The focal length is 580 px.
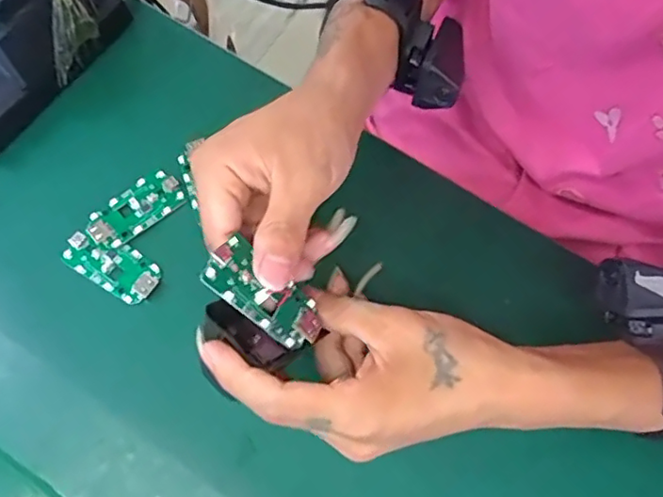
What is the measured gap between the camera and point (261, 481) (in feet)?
1.073

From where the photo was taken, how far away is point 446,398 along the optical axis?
0.871 ft

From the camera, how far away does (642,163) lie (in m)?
0.352

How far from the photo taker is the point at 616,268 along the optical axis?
30.6cm

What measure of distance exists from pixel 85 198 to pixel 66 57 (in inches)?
3.87

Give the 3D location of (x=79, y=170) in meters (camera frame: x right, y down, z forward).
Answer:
(-0.168, -0.052, 0.386)

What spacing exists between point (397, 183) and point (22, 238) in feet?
0.801

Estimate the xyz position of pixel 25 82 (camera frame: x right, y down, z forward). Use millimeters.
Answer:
(-198, -107, 374)

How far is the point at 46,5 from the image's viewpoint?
14.14 inches

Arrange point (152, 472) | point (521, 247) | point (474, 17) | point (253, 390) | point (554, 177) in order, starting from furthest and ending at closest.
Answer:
point (474, 17) > point (554, 177) > point (521, 247) > point (152, 472) > point (253, 390)

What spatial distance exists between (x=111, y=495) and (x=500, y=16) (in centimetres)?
39.4

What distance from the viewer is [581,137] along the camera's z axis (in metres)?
0.382

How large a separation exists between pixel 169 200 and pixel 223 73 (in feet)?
0.356

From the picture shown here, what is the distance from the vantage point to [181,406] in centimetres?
34.2

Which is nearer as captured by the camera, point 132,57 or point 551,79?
point 551,79

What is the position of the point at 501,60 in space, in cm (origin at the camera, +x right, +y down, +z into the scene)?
(12.9, -14.3, 43.9)

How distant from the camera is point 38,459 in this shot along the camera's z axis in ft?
1.061

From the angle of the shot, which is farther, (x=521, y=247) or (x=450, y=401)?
(x=521, y=247)

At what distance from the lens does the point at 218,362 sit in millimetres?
255

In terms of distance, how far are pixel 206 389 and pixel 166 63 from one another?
0.790 feet

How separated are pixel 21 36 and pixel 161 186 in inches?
4.80

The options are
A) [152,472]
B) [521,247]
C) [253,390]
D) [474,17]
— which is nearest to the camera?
[253,390]

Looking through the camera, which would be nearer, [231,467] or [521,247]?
[231,467]
